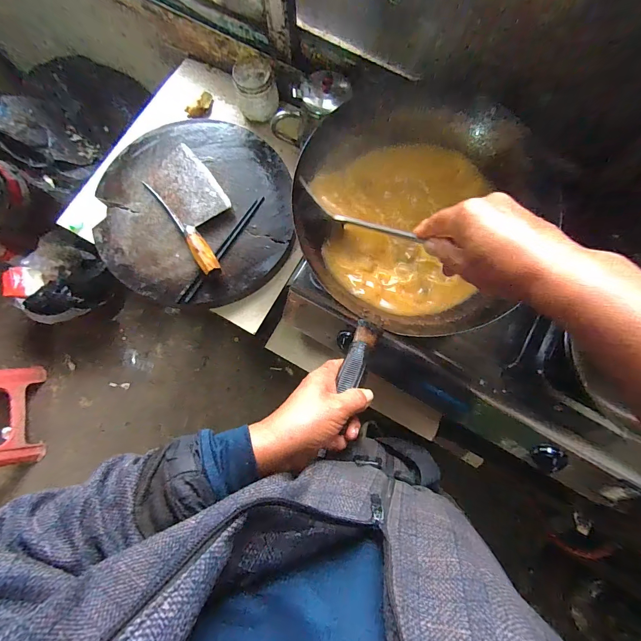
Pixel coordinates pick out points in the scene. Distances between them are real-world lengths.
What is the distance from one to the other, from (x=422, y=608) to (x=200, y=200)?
2.075 feet

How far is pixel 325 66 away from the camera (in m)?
0.628

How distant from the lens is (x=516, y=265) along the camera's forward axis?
0.255 meters

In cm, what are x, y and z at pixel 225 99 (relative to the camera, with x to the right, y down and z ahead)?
(-20.4, -47.5, 73.0)

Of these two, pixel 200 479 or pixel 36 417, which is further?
pixel 36 417

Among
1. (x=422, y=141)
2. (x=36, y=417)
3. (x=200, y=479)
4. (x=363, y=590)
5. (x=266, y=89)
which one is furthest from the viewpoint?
(x=36, y=417)

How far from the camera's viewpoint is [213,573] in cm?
17.6

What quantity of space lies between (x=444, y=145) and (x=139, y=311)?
1.308 meters

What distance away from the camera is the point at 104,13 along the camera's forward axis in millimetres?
800

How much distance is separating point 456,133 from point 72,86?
1.035 metres

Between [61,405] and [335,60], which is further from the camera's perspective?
[61,405]

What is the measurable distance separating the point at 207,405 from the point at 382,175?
121.9 centimetres

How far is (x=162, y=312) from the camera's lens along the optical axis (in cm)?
141.0

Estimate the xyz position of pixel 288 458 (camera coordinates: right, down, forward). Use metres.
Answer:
(-0.029, 0.129, 0.318)

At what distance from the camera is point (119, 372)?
4.526ft

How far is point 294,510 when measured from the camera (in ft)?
0.758

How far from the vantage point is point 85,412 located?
1332 millimetres

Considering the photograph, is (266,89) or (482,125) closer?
(482,125)

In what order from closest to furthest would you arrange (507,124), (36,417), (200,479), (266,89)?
(200,479) → (507,124) → (266,89) → (36,417)

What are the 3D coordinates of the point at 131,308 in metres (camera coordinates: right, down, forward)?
(-0.784, -0.048, 1.413)

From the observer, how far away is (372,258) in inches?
21.49

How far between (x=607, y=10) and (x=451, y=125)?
214 mm

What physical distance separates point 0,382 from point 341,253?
138.6 centimetres
